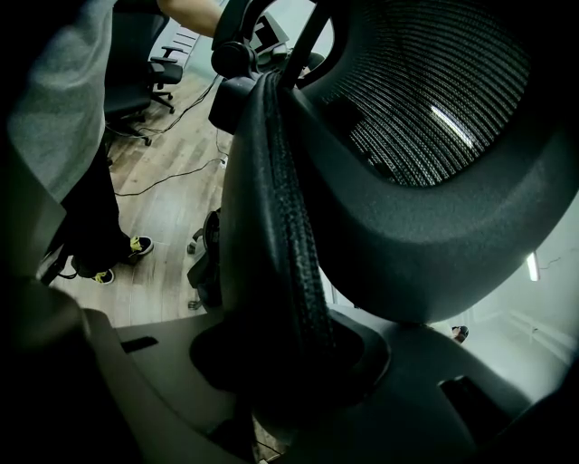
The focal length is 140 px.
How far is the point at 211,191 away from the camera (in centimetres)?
104.5

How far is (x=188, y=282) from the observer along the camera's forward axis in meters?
0.747

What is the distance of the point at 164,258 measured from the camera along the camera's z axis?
2.236 ft

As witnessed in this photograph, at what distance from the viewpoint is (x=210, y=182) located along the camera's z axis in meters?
1.061

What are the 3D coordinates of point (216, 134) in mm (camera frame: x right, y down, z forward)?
(-853, -1117, 1271)

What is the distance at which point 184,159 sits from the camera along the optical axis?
0.937m

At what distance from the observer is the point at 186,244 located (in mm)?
810

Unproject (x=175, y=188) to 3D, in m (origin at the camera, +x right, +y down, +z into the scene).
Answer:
(-0.878, -0.332, 0.841)

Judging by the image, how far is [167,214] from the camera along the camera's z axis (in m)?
0.761

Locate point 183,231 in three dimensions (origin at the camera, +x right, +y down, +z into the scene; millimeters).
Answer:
(-751, 1, 814)

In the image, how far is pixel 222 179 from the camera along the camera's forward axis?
114.9cm

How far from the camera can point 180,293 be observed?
68.9 centimetres
